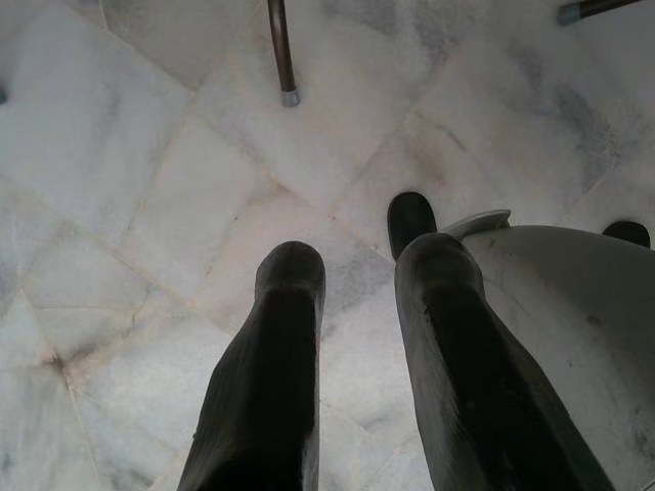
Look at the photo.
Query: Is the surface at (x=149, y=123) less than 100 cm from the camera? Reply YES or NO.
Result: YES
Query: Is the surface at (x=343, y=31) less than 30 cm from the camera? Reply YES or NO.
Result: NO
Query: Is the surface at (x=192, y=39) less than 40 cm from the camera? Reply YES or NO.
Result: NO
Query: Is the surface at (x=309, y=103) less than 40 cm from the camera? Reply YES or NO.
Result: NO
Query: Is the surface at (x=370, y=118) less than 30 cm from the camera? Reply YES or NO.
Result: NO
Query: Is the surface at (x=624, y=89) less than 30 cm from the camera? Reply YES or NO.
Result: NO
